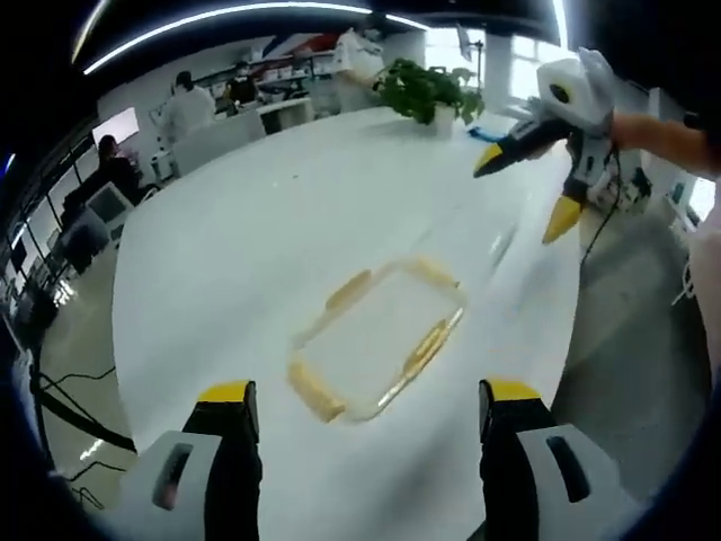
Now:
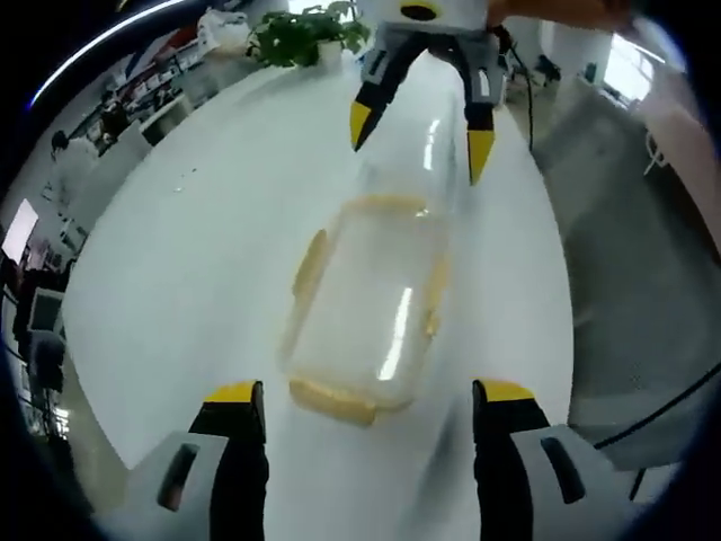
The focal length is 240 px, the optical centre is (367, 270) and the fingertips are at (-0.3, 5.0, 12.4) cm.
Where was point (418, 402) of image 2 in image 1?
[380, 422]
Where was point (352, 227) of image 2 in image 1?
[394, 276]
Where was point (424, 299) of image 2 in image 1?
[416, 350]
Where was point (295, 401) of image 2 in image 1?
[288, 378]
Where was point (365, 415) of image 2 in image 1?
[328, 410]
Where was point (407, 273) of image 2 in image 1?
[417, 327]
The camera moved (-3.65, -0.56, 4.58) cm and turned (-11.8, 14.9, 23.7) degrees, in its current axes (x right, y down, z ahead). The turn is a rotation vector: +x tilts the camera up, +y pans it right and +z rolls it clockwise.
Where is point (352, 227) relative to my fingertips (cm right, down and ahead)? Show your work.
Same point in image 1: (394, 276)
Lens distortion: small
Without the rotation = (394, 276) rotated by (11.8, -14.9, -23.7) degrees = (322, 228)
Parallax in x = 322 − 352 = -30 px
Pixels from centre = 322 − 367 = -45 px
Depth = (focal length × move right − pixels from centre × move ahead) / parallax = (240 × (-3.65) − (-45) × 4.58) / (-30) = (-876 − (-206.1)) / (-30) = -669.9 / (-30) = 22.3 cm
Right of the camera = (x − centre x) × depth / focal length = (352 − 367) × 22.3 / 240 = -1.4 cm
Down from the camera = (y − centre y) × depth / focal length = (227 − 270) × 22.3 / 240 = -4.0 cm
From the fingertips = (right, down, depth) − fingertips = (-1.4, -4.0, 22.3) − (-0.3, 5.0, 12.4) = (-1.1, -9.0, 9.9) cm
Between the fingers? no
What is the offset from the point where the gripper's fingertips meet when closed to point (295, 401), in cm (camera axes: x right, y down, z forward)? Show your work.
Same point in image 1: (288, 378)
Lens distortion: large, but it mostly cancels out here
Without the rotation = (288, 378) rotated by (11.8, -14.9, -23.7) degrees = (267, 366)
Parallax in y = 366 − 401 = -35 px
Pixels from centre = 366 − 270 = 96 px
Depth = (focal length × move down − pixels from centre × move ahead) / parallax = (240 × (-0.56) − 96 × 4.58) / (-35) = (-134.4 − 439.68) / (-35) = -574.08 / (-35) = 16.4 cm
Right of the camera ≈ -5.7 cm
Down from the camera ≈ 10.4 cm
From the fingertips = (right, down, depth) − fingertips = (-5.7, 10.4, 16.4) − (-0.3, 5.0, 12.4) = (-5.4, 5.4, 4.0) cm
Between the fingers? no
